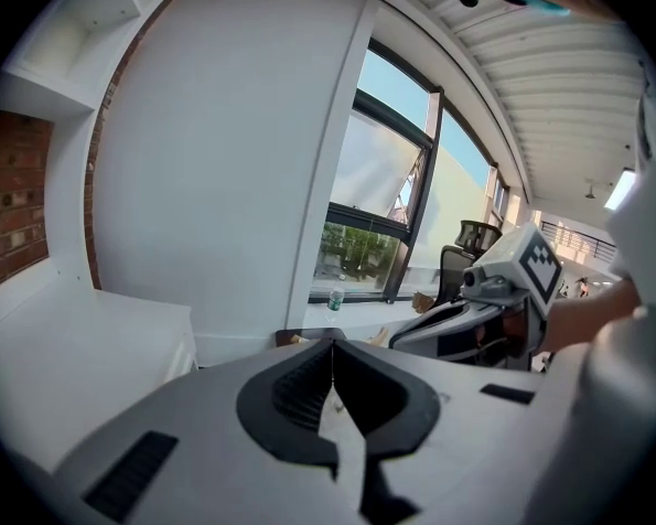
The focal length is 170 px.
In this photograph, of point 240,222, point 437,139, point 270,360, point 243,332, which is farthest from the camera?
point 437,139

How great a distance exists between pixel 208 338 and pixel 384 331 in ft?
2.881

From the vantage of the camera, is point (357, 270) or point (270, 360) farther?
point (357, 270)

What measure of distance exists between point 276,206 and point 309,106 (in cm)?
48.8

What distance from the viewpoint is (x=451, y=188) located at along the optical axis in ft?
4.910

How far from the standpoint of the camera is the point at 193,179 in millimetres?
521

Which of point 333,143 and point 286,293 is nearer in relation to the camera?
point 333,143

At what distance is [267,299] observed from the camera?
0.805 metres

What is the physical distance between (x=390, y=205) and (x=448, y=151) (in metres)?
0.989

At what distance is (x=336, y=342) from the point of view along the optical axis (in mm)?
102

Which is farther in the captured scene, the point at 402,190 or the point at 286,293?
the point at 402,190

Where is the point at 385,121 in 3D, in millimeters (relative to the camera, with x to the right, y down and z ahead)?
(436, -1074, 994)

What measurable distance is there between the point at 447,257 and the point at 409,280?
0.686 meters

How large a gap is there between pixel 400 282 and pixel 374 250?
43.5cm

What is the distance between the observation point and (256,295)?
778 mm

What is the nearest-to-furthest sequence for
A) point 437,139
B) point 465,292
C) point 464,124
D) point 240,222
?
point 465,292 → point 240,222 → point 437,139 → point 464,124

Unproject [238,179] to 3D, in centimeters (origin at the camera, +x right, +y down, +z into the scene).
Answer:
(-36.8, -33.9, 59.1)

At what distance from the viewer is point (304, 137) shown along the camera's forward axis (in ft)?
2.032

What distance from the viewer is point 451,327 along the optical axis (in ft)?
0.385

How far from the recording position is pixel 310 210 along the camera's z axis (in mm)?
734

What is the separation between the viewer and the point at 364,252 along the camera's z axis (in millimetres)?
1376

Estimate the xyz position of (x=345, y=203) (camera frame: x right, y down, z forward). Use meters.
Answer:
(0.136, -0.457, 1.236)

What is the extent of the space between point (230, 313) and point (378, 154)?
4.951 feet
